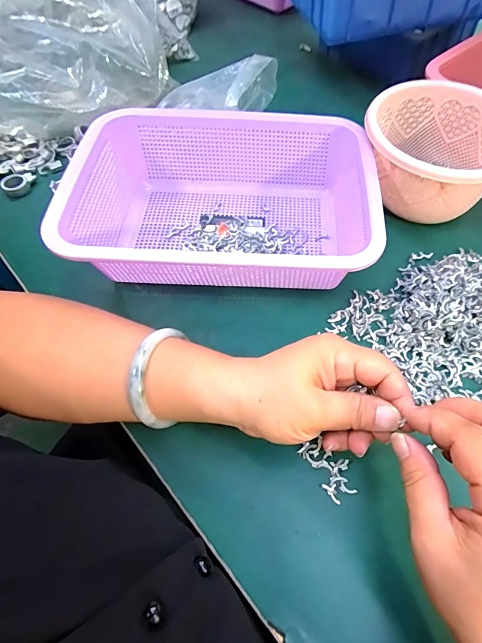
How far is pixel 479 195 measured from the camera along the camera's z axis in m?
0.342

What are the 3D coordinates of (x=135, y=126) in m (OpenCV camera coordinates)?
(-0.102, -0.194, 0.386)

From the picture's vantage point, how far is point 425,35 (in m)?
0.460

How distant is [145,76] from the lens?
0.475 meters

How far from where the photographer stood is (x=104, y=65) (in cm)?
44.1

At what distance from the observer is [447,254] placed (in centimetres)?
35.7

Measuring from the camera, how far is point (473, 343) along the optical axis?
29.7 cm

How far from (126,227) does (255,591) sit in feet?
1.101

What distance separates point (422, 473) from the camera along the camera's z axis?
0.610 feet

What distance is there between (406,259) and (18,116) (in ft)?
1.485

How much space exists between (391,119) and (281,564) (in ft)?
1.389

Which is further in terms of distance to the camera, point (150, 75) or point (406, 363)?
point (150, 75)

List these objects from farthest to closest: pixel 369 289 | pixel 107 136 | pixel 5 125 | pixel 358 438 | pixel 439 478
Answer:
pixel 5 125 → pixel 107 136 → pixel 369 289 → pixel 358 438 → pixel 439 478

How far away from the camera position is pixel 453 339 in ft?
0.993

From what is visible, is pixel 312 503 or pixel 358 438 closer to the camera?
pixel 358 438

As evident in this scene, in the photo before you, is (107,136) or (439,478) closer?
(439,478)

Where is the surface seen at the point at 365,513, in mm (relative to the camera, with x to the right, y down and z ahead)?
(86, 132, 251)

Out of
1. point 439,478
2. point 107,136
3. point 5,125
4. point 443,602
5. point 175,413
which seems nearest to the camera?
point 443,602

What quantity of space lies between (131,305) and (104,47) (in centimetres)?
31.2

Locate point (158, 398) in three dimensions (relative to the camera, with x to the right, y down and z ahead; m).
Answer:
(-0.051, 0.049, 0.247)

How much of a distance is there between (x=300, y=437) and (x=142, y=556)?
0.100 meters

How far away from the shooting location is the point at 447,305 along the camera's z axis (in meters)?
0.308

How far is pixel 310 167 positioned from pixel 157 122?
0.162 m
